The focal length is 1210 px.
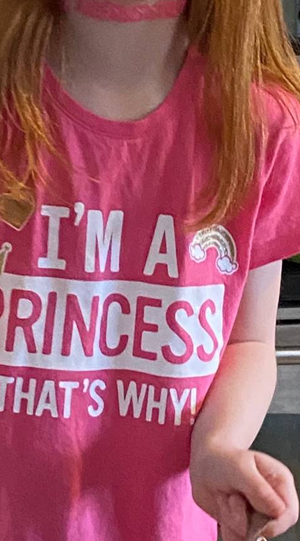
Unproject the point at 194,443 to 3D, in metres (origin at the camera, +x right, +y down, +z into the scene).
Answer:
(0.04, 0.14, 0.99)

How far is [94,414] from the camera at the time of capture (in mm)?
1000

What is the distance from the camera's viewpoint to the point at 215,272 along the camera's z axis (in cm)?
102

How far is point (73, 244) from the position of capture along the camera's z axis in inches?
39.1

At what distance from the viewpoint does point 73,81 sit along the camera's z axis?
40.1 inches

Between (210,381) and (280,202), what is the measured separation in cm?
17

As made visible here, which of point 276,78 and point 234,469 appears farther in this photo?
point 276,78

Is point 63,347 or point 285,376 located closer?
point 63,347

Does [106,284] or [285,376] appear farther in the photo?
[285,376]

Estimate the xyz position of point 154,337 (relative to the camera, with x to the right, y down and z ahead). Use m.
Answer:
(0.00, 0.06, 0.99)

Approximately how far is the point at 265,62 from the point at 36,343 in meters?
0.33

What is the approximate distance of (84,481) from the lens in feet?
3.31

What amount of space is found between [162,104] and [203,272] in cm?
15

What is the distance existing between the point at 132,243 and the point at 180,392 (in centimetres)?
13

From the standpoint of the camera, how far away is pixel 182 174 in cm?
101

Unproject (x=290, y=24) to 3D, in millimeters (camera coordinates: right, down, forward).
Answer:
(291, -507, 2523)

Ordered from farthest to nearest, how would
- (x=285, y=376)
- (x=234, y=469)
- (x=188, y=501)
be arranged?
(x=285, y=376) → (x=188, y=501) → (x=234, y=469)

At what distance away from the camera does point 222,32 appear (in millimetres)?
1019

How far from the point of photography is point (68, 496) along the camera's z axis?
1.00 metres

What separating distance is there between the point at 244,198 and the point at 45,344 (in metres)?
0.21

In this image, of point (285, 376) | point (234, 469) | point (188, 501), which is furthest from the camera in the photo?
point (285, 376)

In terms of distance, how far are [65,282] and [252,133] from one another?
202mm

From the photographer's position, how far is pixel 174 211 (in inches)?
39.7
